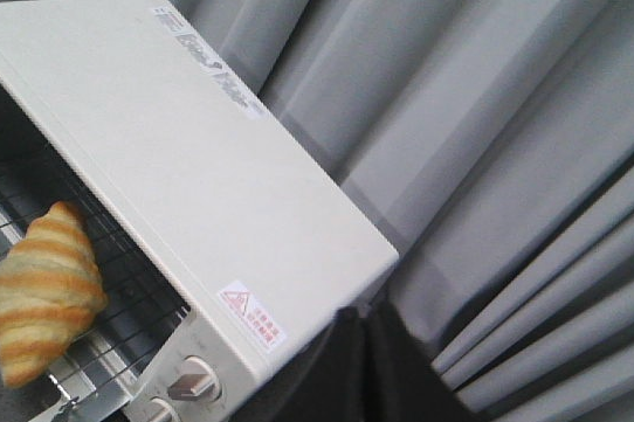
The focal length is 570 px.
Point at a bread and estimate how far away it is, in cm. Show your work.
Location: (49, 296)
Endpoints: (4, 260), (78, 335)
Apparent size = sqrt((78 - 4)**2 + (335 - 260)**2) = 105 px
Physical size ~ 7.9 cm
Depth = focal length * physical size / apparent size = 570 * 7.9 / 105 = 42.9 cm
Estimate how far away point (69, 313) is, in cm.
42.1
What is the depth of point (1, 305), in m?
0.41
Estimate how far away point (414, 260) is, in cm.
73.8
